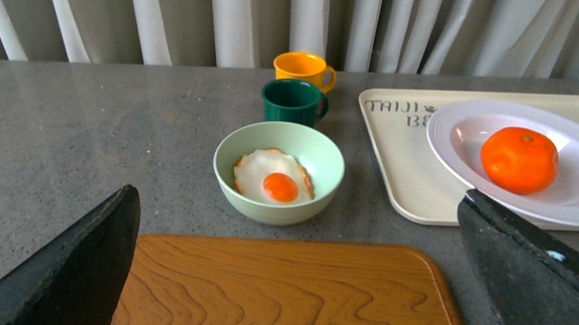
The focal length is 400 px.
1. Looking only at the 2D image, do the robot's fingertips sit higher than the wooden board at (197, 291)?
Yes.
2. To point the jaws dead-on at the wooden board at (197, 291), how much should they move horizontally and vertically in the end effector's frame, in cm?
Left by 5.9 centimetres, then down by 21.0 centimetres.
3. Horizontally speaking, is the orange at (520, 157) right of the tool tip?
Yes.
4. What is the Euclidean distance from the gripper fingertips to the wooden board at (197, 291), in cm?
25.2 centimetres.
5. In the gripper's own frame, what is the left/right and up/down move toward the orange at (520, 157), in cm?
Right by 25.9 centimetres, then down by 17.0 centimetres.
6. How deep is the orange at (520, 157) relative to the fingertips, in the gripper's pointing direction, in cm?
25.1 centimetres.
